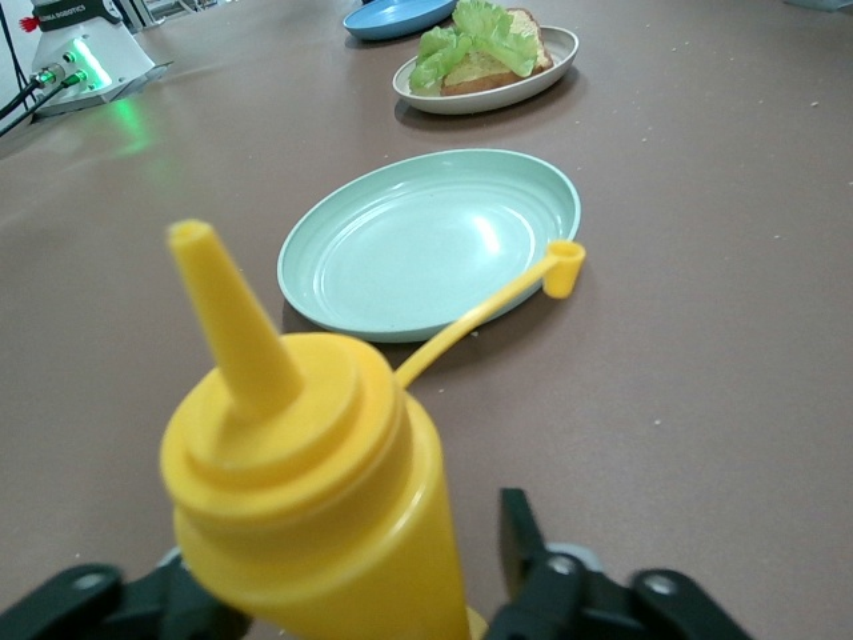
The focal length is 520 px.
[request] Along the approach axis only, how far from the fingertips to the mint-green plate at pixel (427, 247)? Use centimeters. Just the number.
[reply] 20.0
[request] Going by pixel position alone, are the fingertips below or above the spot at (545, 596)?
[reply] above
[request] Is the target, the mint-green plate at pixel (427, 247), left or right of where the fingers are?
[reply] right
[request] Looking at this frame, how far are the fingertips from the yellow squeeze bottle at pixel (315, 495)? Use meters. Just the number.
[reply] 0.099
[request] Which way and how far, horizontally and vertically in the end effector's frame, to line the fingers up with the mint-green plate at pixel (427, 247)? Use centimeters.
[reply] right: 1.1; up: 8.8
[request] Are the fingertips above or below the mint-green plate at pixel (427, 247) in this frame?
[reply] below
